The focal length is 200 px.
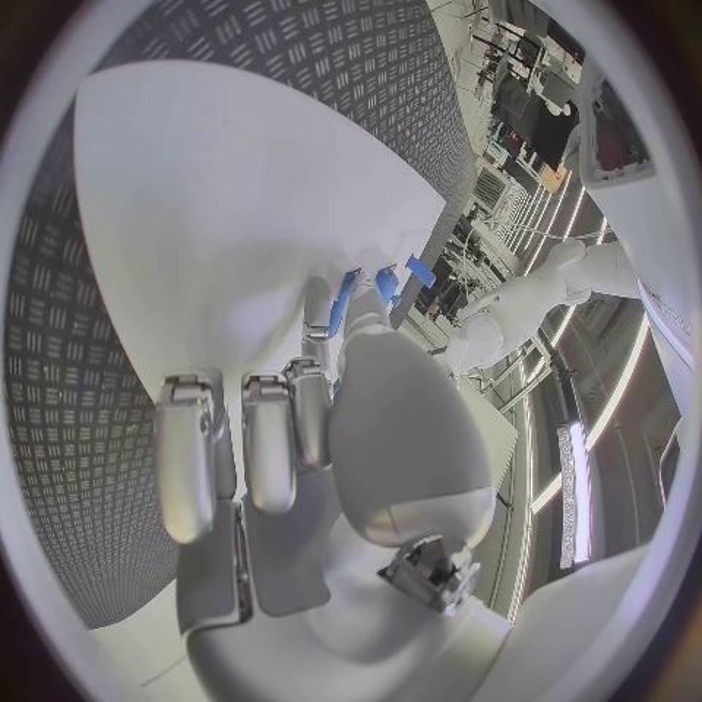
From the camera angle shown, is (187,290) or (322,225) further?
(322,225)

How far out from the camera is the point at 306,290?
4.60 inches

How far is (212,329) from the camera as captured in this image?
0.07m

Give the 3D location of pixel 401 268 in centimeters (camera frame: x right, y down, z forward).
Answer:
(7.9, -9.2, 25.9)

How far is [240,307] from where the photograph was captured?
3.25 inches

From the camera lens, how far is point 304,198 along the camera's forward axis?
7.6cm

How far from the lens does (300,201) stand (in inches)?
2.96

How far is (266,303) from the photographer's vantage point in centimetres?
9.5

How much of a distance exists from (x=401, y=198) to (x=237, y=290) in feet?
0.48

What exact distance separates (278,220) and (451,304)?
6.758ft

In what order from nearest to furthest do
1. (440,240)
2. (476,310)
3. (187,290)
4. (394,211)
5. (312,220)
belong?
(187,290), (312,220), (394,211), (476,310), (440,240)

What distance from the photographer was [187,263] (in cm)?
5.2

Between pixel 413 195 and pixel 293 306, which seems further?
pixel 413 195

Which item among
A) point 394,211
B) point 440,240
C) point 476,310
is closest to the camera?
point 394,211

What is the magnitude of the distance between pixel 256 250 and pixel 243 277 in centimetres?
1.1

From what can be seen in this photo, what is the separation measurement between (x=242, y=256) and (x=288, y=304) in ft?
0.14

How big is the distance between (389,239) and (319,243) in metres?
0.10

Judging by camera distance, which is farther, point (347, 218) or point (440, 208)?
point (440, 208)

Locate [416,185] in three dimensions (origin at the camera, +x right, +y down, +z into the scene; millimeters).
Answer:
(68, -126, 155)

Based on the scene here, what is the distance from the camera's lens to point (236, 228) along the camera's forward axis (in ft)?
0.20

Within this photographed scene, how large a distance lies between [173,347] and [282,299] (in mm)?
59

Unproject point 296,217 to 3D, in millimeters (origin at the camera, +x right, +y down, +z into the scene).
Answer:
(-22, -48, 79)

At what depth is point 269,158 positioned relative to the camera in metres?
0.05
